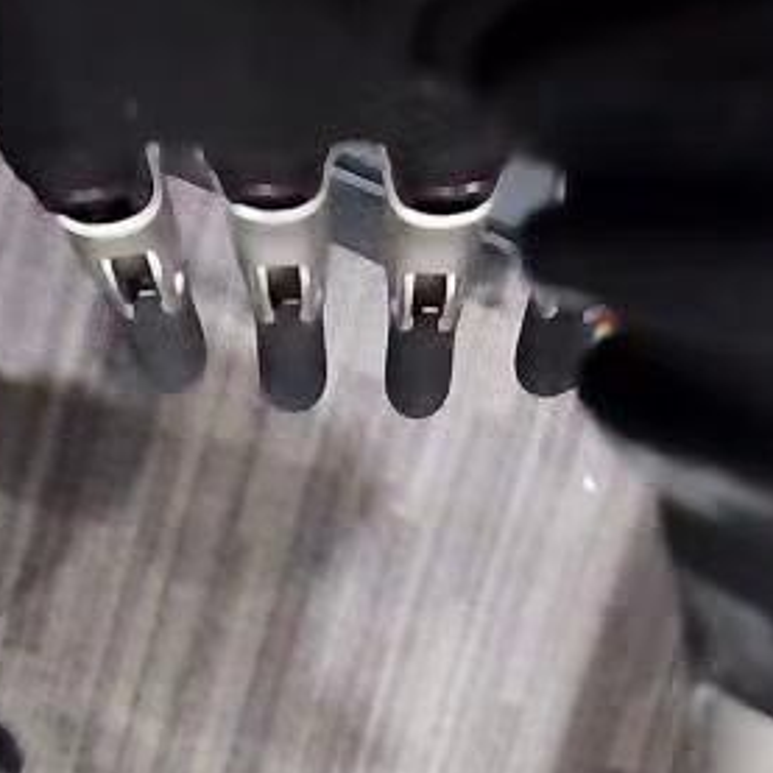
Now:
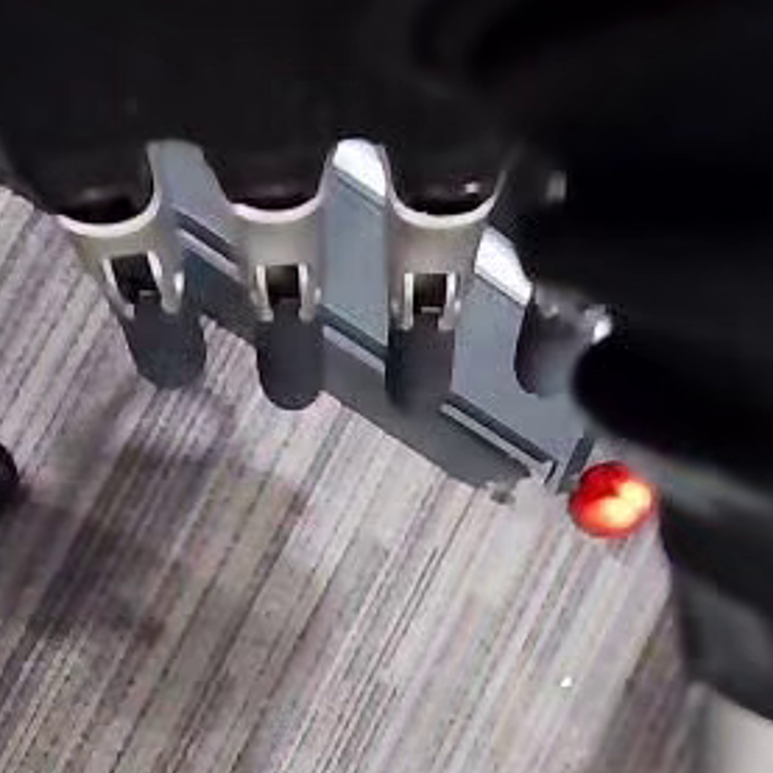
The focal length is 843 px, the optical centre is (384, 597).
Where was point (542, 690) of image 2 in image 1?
[566, 497]
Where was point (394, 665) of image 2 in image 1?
[410, 497]
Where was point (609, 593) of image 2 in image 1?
hidden
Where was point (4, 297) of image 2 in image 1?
out of view
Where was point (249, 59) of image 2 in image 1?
on the gripper
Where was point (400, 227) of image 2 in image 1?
on the gripper
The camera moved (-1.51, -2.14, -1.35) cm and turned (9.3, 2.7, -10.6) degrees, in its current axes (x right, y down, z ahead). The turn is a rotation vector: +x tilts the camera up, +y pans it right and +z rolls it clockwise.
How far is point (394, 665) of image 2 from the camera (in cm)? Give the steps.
In image 1: (410, 497)
Lens distortion: small
With the camera's turn undone = (410, 497) rotated by (-9.3, -2.7, 10.6) degrees = (376, 636)
Parallax in y = 636 - 665 = -29 px
Pixels from centre = 636 - 597 = 39 px
Depth = (focal length · move down - pixels from centre · move ahead) / parallax = (843 · (-2.14) - 39 · (-1.35)) / (-29) = (-1804.02 - (-52.65)) / (-29) = -1751.37 / (-29) = 60.4 cm
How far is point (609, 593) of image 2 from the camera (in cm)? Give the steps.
In image 1: hidden, so can't triangulate
Depth by eye ≈ 65.2 cm
